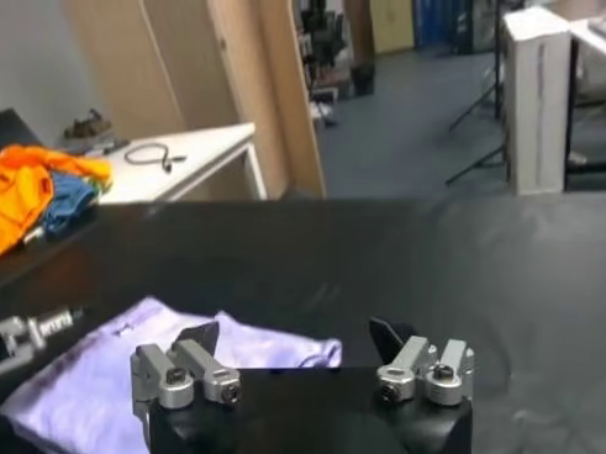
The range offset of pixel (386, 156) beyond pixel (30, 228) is 2.25 meters.
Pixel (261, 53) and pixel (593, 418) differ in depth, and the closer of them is pixel (593, 418).
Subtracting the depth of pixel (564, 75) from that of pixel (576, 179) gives 1.10 meters.
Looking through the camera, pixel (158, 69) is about 2.27 meters away.
